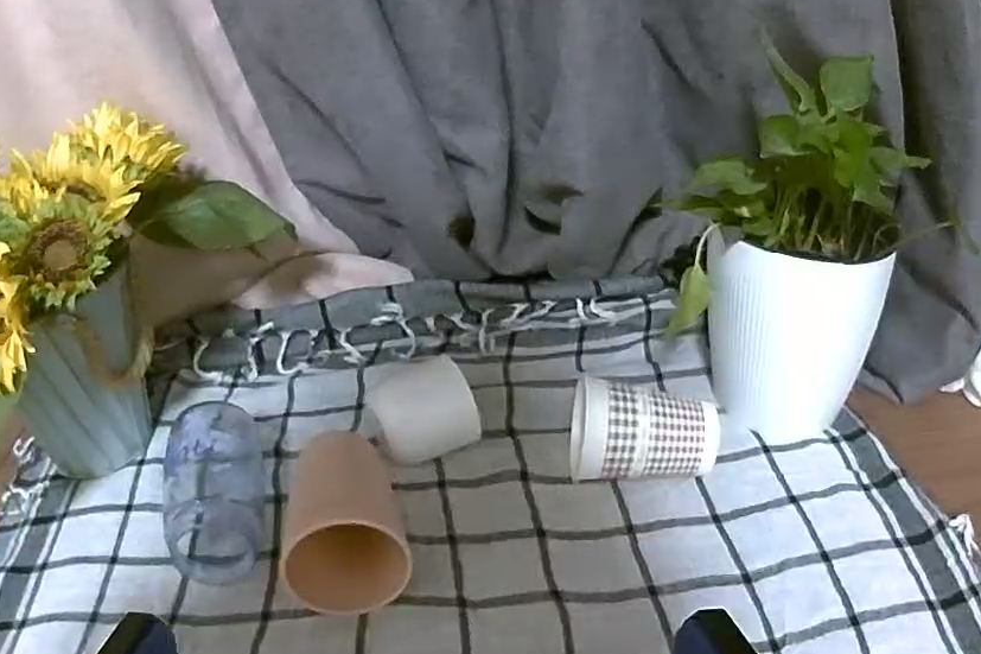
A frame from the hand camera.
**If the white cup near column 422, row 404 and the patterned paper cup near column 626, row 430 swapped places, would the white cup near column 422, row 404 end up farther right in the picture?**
yes

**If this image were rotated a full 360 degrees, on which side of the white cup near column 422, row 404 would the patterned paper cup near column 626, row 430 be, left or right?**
right

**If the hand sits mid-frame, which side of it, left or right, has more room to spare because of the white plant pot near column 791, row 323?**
left

